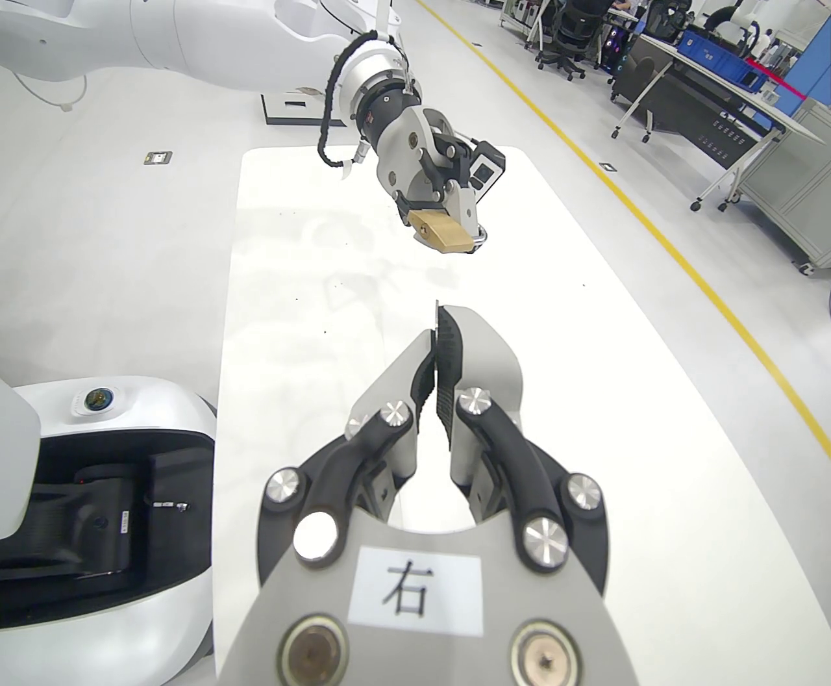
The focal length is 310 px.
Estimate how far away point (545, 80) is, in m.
3.501
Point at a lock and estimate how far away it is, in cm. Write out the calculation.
Location: (441, 231)
Edge pixels: (410, 211), (468, 251)
Span in the image = sqrt((468 - 410)^2 + (251 - 211)^2) = 70 px
Actual span: about 5.4 cm
Depth = focal length * actual span / span in the image = 310 * 5.4 / 70 = 23.9 cm
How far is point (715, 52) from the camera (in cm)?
198.9
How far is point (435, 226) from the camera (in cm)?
22.6
